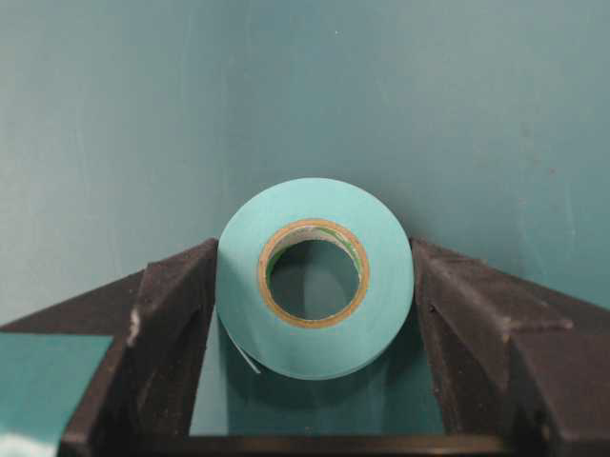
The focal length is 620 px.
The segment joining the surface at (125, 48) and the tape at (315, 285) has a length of 10.0 centimeters.
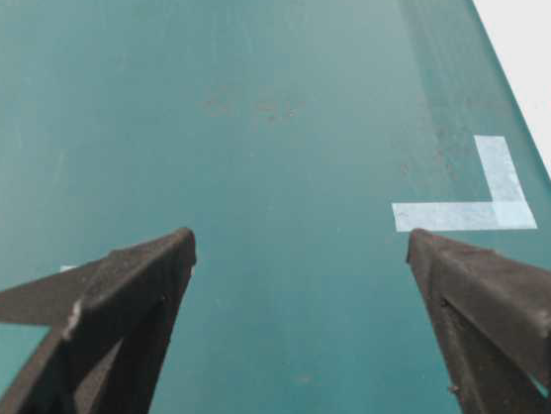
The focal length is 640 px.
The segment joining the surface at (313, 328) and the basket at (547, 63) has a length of 21.4 centimeters.
